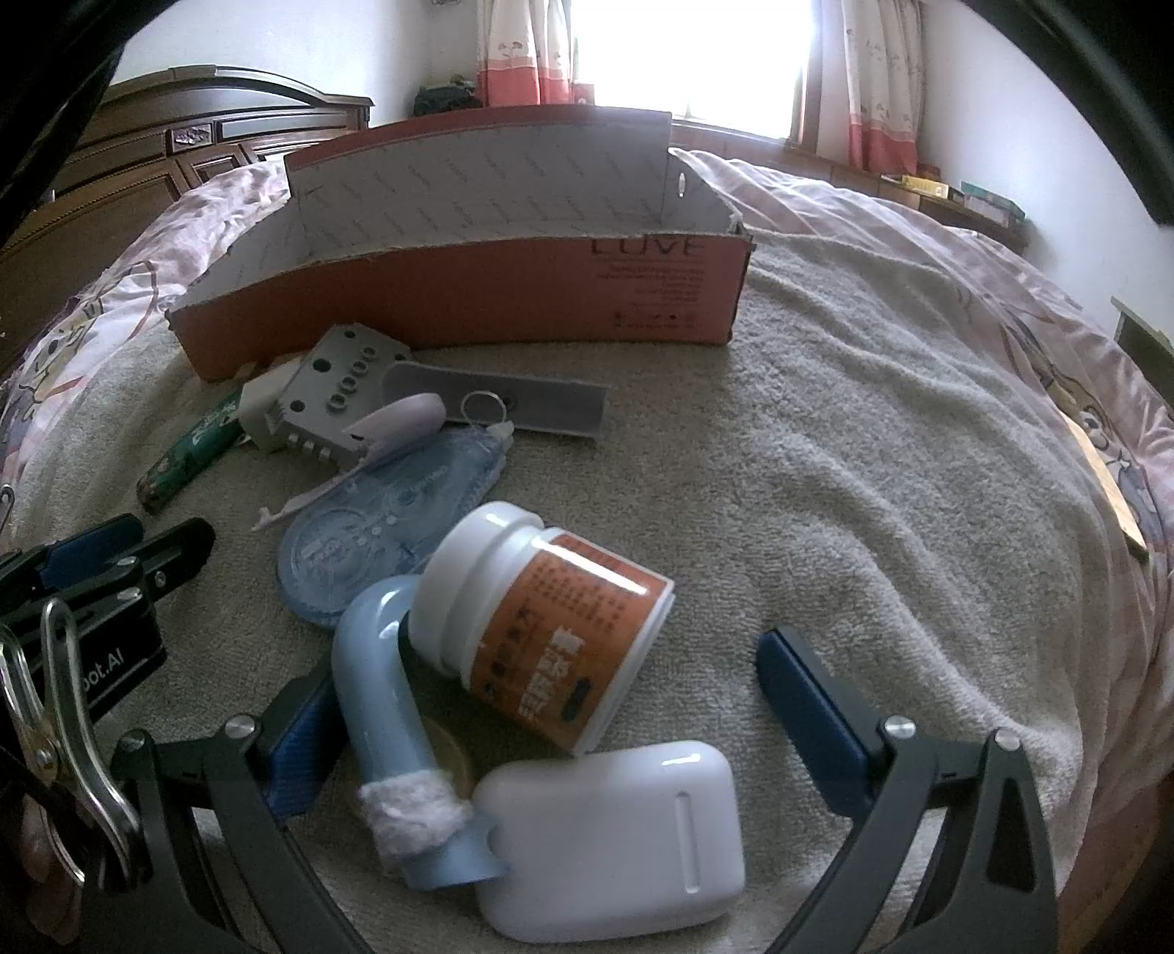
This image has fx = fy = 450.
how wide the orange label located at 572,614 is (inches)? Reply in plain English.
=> To fit around the orange label located at 572,614, the fingers should spread 0.9 inches.
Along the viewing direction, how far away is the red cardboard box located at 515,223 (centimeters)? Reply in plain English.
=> Relative to the camera, the red cardboard box located at 515,223 sits at a depth of 26.9 centimeters.
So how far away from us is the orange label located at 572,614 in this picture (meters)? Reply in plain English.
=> The distance between the lens and the orange label located at 572,614 is 0.071 meters.
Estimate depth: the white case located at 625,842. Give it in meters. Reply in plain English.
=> The white case located at 625,842 has a depth from the camera of 0.063 meters.
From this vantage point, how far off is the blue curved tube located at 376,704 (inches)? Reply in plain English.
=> Seen from the camera, the blue curved tube located at 376,704 lies at a depth of 2.8 inches.
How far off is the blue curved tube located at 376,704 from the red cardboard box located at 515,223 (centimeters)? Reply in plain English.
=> Measured in 3D, the distance from the red cardboard box located at 515,223 to the blue curved tube located at 376,704 is 30.5 centimeters.
